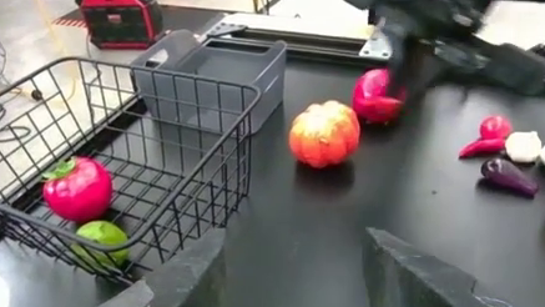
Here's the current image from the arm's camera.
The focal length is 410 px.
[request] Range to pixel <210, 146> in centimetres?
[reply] approx. 54.0cm
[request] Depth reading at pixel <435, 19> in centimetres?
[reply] approx. 31.0cm
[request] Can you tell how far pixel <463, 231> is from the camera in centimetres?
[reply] approx. 40.2cm
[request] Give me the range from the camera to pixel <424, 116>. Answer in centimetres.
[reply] approx. 55.9cm
